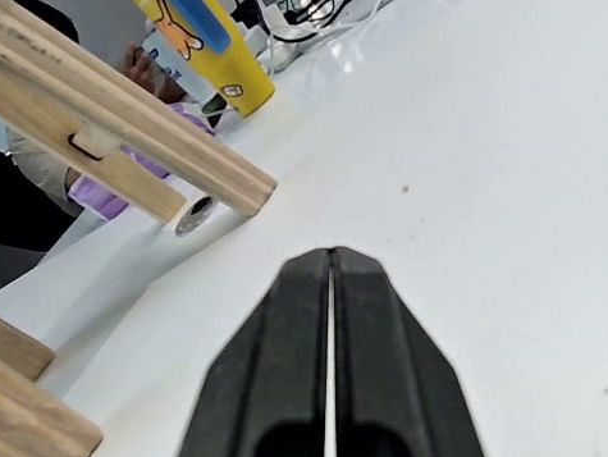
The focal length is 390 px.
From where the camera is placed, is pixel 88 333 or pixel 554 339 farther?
pixel 88 333

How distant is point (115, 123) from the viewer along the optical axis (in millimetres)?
268

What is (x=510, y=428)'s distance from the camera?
0.337ft

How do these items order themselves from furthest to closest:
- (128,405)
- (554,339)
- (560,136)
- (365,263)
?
1. (128,405)
2. (560,136)
3. (554,339)
4. (365,263)

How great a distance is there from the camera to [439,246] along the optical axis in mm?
165

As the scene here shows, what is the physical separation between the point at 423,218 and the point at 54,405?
21.6cm

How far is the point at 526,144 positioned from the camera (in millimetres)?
175

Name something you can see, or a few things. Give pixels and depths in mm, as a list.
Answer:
- stool legs (97, 123): 268 mm

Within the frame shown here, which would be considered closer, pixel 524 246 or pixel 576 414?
pixel 576 414

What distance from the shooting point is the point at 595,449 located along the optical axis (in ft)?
0.291

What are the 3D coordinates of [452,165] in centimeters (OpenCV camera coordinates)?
(7.7, -3.2, 19.9)

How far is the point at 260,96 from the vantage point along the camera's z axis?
561mm

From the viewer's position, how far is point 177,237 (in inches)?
15.59

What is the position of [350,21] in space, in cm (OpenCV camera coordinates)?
(6.8, -30.2, 57.9)

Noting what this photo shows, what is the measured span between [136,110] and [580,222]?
264 millimetres

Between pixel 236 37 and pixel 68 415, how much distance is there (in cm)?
47.2

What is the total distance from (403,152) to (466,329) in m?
0.133

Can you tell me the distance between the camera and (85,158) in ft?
1.244
